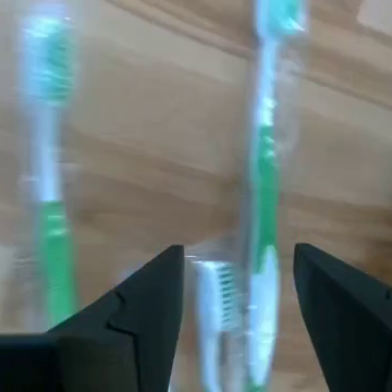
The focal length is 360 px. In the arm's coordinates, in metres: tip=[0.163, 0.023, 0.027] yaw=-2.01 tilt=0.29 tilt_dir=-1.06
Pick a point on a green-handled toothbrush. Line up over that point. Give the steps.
Green-handled toothbrush: pixel (263, 164)
Spot straight below the gripper: (216, 225)
Error right in the picture ≈ 0.021 m
Error up in the picture ≈ 0.028 m
Picture right, in the arm's axes = (cos(yaw), sin(yaw)) = (cos(-2.01), sin(-2.01)) = (-0.425, -0.905)
Picture up, in the arm's axes = (-sin(yaw), cos(yaw)) = (0.905, -0.425)
Move = error right * picture right + error up * picture up = 0.021 * (-0.425, -0.905) + 0.028 * (0.905, -0.425) = (0.016, -0.031) m
Goal = tip + move = (0.163, 0.023) + (0.016, -0.031) = (0.179, -0.008) m
Distance to move = sqrt(0.016^2 + (-0.031)^2) = 0.035 m
Lined up to begin with (within 0.02 m)? 0.035 >= 0.02, so no
